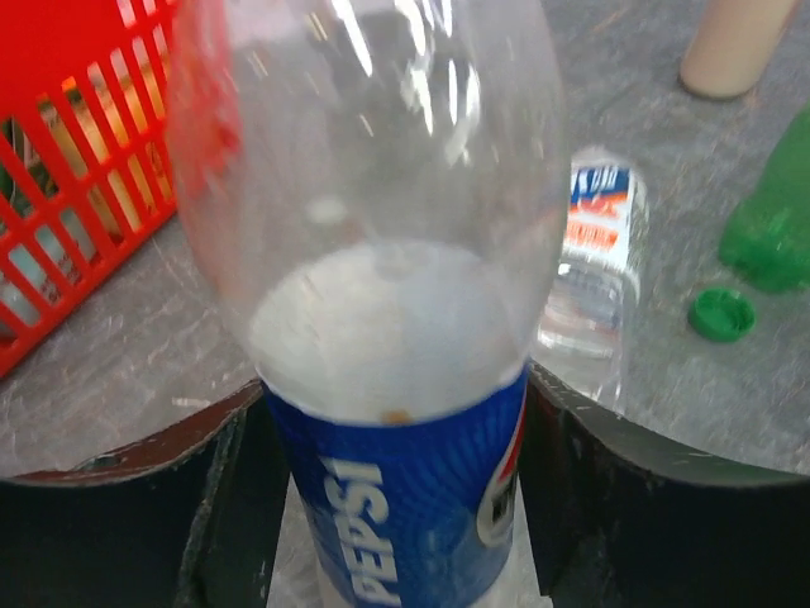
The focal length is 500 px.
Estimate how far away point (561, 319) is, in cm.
19.4
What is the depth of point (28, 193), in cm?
22.3
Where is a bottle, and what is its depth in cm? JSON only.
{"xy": [589, 313], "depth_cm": 19.7}
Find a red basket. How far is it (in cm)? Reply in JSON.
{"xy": [85, 174], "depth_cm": 24.8}
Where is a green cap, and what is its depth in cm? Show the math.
Position in the image: (722, 313)
Edge pixels: (689, 314), (754, 314)
Size in pixels = 754 - 689 = 65 px
True size ~ 3.4 cm
Distance from the camera = focal length * true size / size in pixels = 500 * 3.4 / 65 = 26.2 cm
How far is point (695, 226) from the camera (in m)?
0.318
